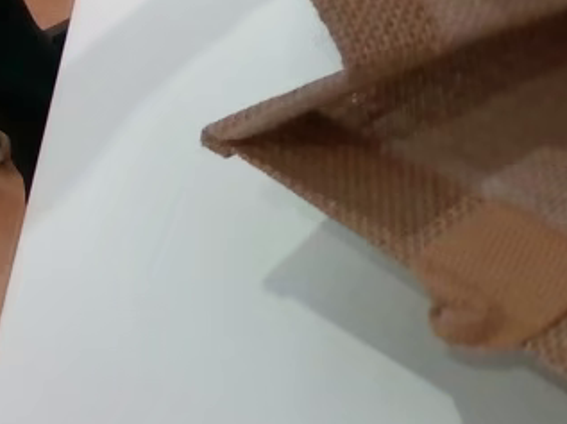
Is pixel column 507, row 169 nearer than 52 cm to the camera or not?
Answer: Yes
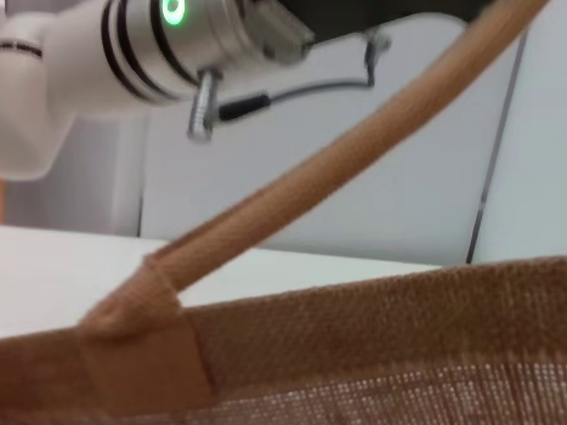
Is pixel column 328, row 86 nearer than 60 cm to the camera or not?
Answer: No
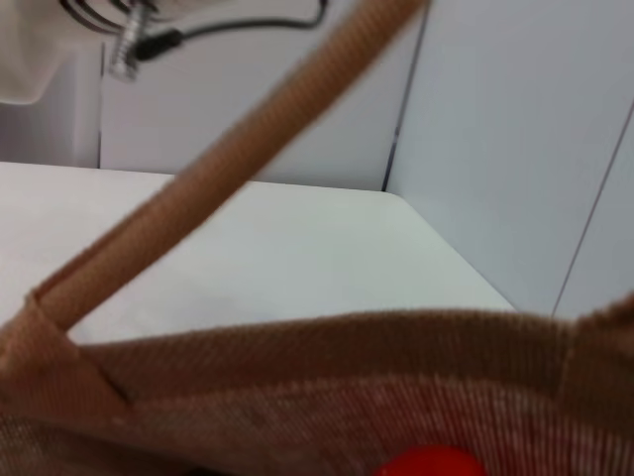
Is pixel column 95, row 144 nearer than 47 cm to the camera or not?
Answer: No
